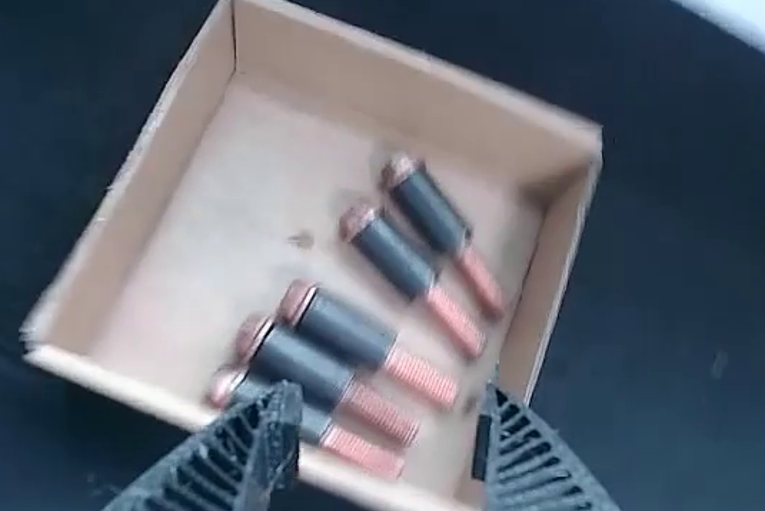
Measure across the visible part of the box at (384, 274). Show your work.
Physical size ≈ 17.6 cm
Opposite edges: (125, 163), (545, 344)
Apparent size = √((545 - 125)² + (344 - 163)²) = 457 px
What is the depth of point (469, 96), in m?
0.273
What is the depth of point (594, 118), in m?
0.326
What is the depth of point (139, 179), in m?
0.248
